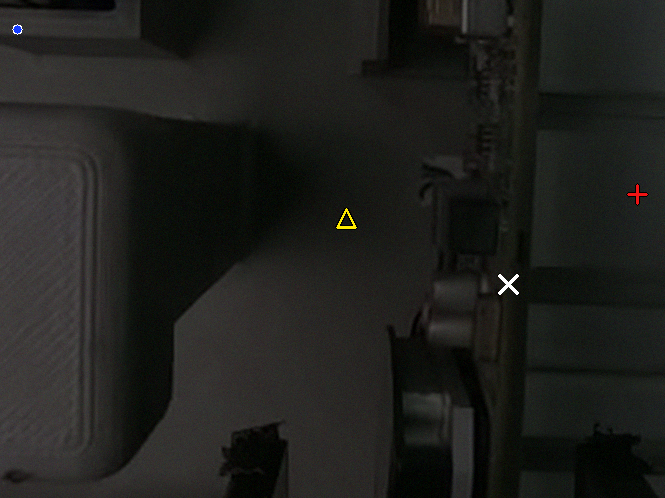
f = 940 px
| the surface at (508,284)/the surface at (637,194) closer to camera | the surface at (508,284) |
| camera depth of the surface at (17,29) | 167 mm |
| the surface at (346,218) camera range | 210 mm |
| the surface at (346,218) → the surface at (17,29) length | 80 mm |
